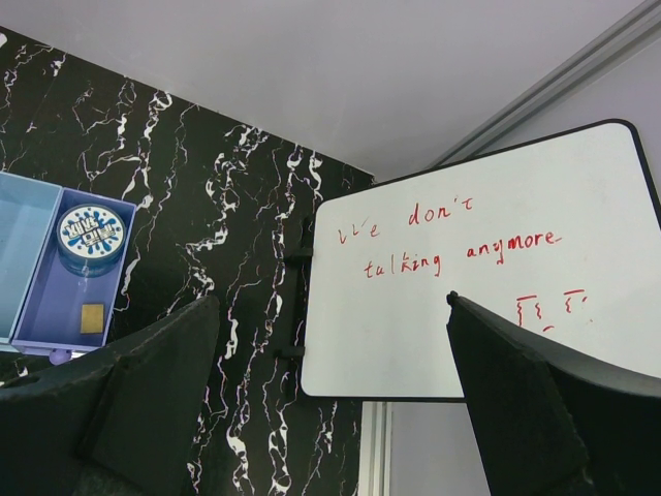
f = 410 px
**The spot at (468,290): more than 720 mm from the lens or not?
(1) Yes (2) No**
2

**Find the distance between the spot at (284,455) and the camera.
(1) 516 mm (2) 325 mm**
1

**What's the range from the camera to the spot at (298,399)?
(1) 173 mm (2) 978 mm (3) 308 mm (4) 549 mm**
4

